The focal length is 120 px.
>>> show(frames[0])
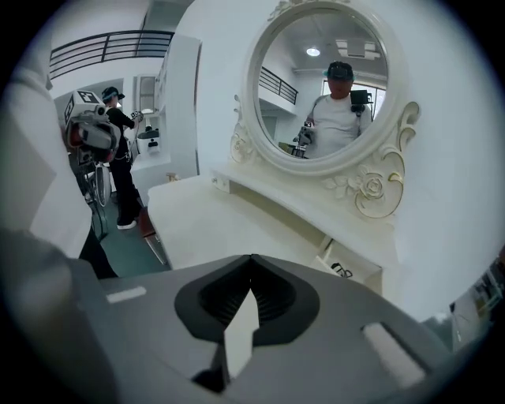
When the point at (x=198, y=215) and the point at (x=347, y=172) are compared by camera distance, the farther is the point at (x=198, y=215).
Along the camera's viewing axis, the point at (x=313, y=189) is 36.4 cm out.
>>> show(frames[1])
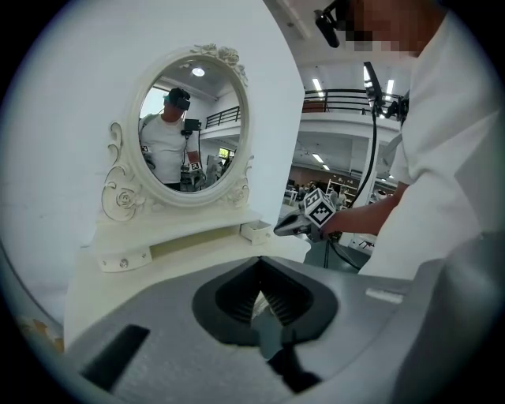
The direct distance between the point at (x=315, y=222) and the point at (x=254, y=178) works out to 54.7 cm.
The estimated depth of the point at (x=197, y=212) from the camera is 52.3 cm.
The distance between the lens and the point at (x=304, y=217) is 35.0 cm.
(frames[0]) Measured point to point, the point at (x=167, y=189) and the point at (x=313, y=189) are 64.3 cm apart.
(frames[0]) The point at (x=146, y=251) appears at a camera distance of 96.0 cm.
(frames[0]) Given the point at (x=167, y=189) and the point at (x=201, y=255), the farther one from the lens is the point at (x=167, y=189).
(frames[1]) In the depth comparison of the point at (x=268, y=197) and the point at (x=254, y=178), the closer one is the point at (x=254, y=178).
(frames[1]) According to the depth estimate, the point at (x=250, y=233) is 59.1 cm from the camera.
